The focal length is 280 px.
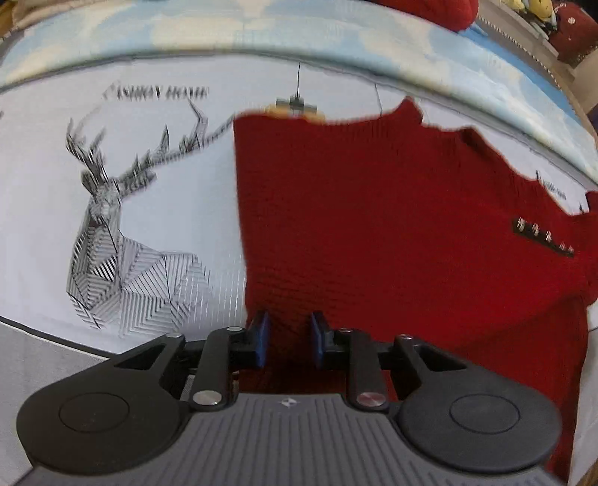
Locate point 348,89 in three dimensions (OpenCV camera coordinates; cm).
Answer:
(6.3, -18.8, 28.2)

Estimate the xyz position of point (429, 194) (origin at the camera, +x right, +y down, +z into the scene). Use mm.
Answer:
(123, -52, 231)

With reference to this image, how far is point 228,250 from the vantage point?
0.664 ft

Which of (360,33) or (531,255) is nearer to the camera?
(531,255)

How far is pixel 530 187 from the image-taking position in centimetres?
28.2

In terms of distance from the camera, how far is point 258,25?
0.959ft

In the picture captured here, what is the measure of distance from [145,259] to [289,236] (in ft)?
0.36

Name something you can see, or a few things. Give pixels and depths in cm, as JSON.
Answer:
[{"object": "pale blue quilt", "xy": [336, 40], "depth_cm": 30.3}, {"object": "red sweater", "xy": [373, 224], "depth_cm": 20.5}, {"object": "white printed sheet", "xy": [157, 209], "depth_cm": 20.1}, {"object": "line-drawn deer", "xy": [111, 239], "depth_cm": 18.8}]

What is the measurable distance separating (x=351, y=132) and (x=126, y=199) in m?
0.20

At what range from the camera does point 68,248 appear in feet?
0.58

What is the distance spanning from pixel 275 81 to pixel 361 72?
4.76 inches

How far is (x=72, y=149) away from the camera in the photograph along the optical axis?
0.660 ft

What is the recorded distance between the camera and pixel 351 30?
0.32 m

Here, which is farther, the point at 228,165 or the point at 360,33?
the point at 360,33

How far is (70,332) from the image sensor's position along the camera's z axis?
15.9 centimetres

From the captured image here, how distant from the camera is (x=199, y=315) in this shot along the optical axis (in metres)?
0.18

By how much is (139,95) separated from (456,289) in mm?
356

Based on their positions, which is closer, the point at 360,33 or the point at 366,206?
the point at 366,206
